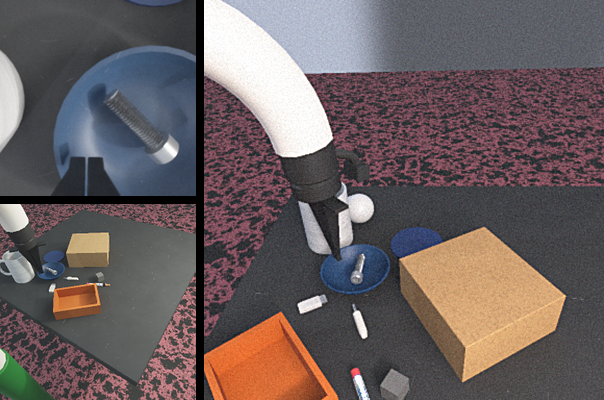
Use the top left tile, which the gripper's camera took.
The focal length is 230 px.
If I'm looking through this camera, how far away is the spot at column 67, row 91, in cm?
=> 15 centimeters.
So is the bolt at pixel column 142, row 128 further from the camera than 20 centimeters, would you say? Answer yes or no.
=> No.
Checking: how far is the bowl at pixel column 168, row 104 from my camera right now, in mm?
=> 153 millimeters.
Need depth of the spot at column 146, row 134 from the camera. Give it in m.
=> 0.14 meters.
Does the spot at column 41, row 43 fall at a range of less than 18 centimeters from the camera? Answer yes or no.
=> Yes.
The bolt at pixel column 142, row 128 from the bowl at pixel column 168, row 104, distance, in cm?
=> 3 centimeters.
